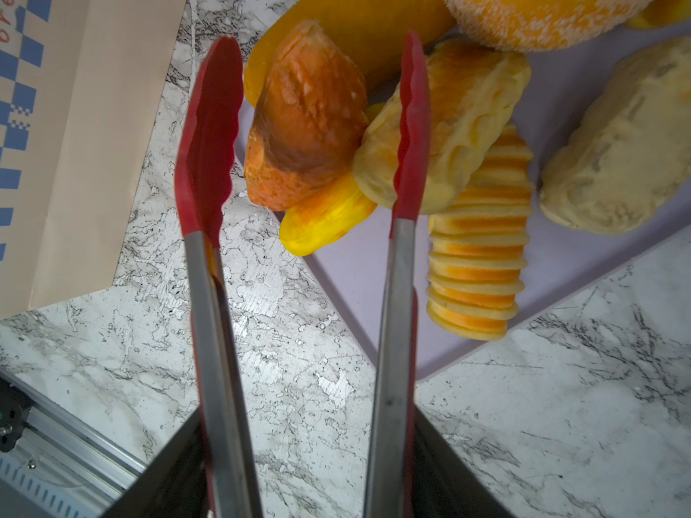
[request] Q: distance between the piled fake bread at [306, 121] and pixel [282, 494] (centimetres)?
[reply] roughly 33.2cm
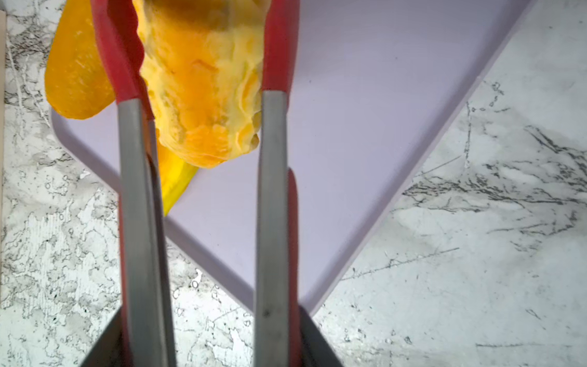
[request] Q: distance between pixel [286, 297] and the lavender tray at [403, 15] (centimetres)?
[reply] roughly 21.4cm
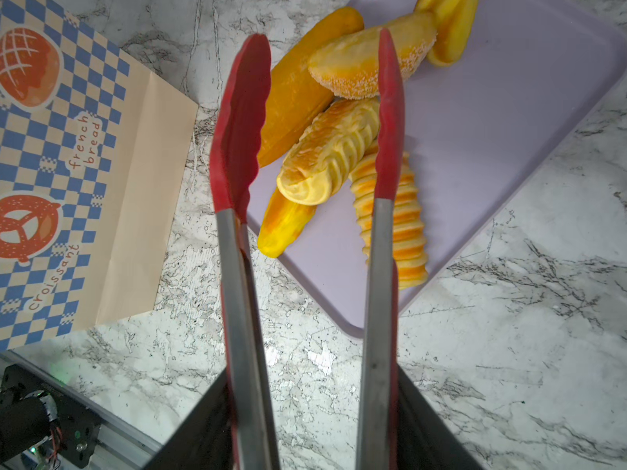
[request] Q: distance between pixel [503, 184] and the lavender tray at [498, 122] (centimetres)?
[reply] roughly 6.1cm
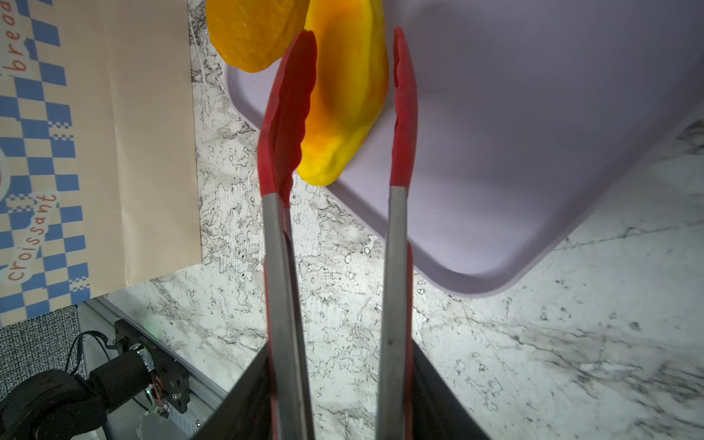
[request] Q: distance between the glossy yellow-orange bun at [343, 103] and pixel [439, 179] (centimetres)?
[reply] roughly 7.6cm
